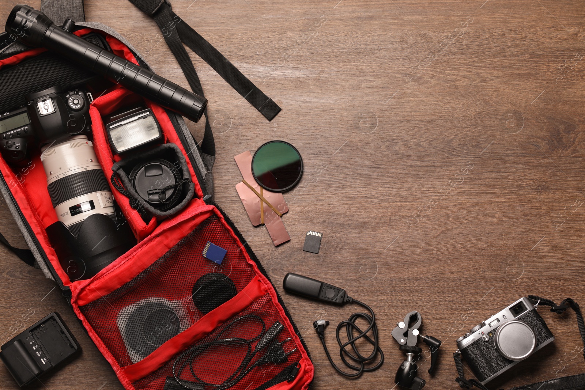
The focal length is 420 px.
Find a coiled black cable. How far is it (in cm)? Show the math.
Pixel: (353, 340)
Edges: (345, 298), (363, 372)
Size in the image = √((363 - 345)² + (372 - 298)²) = 76 px
Actual size ≈ 11.3 cm
Distance from the camera = focal length × actual size / size in the image = 420 × 11.3 / 76 = 62.4 cm
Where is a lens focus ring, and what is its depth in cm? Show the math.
Pixel: (77, 185)
Edges: (48, 194), (105, 178)
Size in the image = √((105 - 48)² + (194 - 178)²) = 59 px
Actual size ≈ 8.0 cm
Distance from the camera = focal length × actual size / size in the image = 420 × 8.0 / 59 = 56.9 cm
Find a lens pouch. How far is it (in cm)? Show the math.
Pixel: (155, 181)
Edges: (112, 173), (194, 188)
Size in the image = √((194 - 112)² + (188 - 173)²) = 83 px
Actual size ≈ 11.3 cm
Distance from the camera = focal length × actual size / size in the image = 420 × 11.3 / 83 = 57.2 cm
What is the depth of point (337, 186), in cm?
65.5
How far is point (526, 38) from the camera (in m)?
0.69
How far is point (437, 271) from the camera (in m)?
0.64
